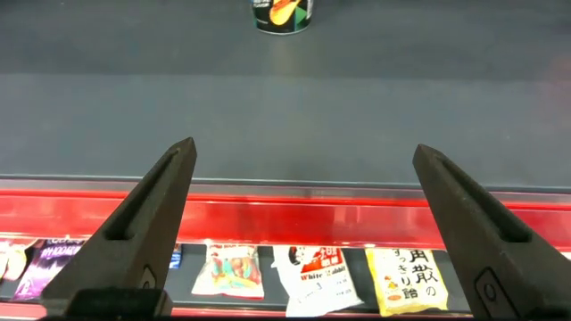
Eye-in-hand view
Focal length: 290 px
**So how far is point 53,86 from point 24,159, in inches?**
approx. 3.1 in

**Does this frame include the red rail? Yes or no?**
yes

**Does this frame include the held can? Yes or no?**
no

